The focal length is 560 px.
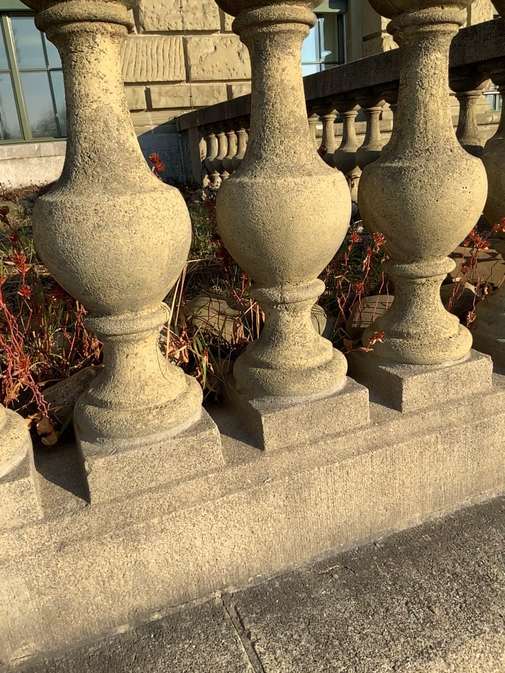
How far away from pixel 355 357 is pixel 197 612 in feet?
1.62

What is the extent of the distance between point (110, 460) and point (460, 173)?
0.67 m

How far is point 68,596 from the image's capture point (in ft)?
2.46

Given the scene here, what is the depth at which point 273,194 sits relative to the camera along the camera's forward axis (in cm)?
76

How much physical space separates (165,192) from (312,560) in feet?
2.01

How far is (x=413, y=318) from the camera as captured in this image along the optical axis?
0.96 metres

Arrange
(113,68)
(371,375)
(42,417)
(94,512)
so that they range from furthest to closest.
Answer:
(371,375), (42,417), (94,512), (113,68)

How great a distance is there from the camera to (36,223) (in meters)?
0.70

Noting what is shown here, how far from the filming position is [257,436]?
34.1 inches

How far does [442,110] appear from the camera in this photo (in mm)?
870

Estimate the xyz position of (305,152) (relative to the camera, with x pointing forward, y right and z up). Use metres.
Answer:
(0.78, 0.08, 0.25)

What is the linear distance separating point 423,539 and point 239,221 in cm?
60

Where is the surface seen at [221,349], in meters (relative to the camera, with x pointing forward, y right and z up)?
(1.02, -0.06, -0.04)

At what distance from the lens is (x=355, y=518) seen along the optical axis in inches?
36.1

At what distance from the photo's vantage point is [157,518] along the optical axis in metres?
0.78

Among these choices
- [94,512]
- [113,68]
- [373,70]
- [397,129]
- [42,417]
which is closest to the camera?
[113,68]

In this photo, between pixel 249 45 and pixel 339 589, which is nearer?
pixel 249 45

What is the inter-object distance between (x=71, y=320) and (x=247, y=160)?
1.24 ft

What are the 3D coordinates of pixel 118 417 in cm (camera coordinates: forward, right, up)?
(77, -18, -12)

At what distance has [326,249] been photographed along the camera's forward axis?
82cm

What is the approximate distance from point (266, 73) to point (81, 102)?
25 centimetres
